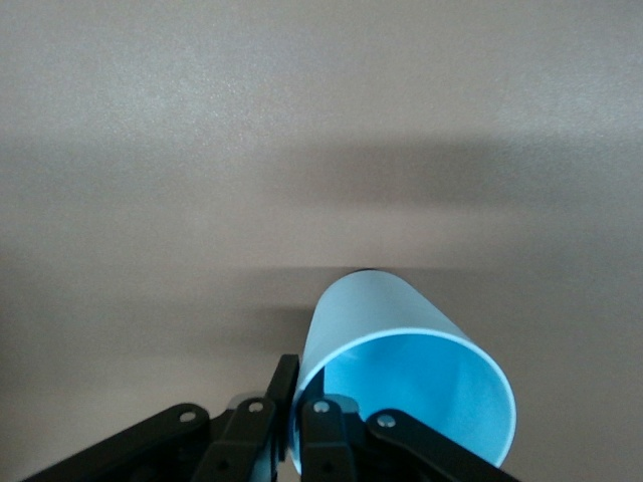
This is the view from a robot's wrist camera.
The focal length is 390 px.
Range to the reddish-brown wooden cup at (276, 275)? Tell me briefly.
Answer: This photo doesn't show any reddish-brown wooden cup.
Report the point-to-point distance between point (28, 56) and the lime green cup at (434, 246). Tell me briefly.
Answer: The camera can't see the lime green cup from here.
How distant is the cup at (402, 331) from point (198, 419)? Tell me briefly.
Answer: roughly 6.4 cm
